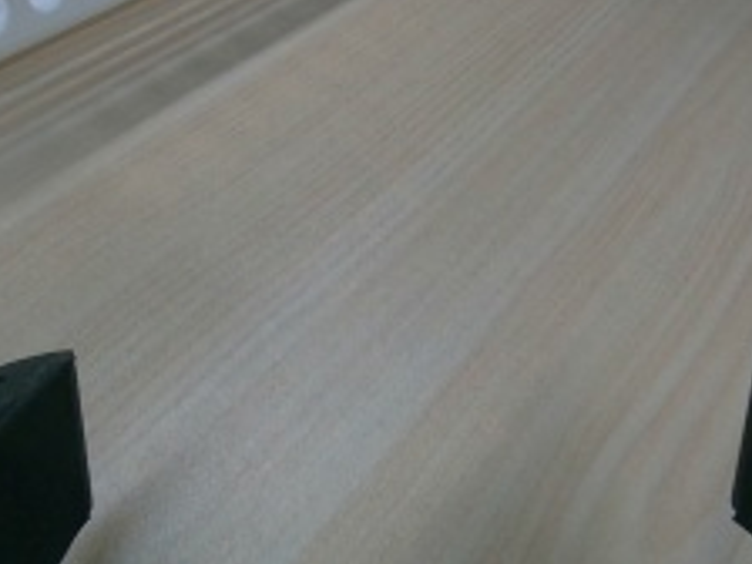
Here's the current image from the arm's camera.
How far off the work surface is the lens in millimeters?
112
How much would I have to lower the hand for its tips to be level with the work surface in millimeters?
16
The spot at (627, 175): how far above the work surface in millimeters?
0
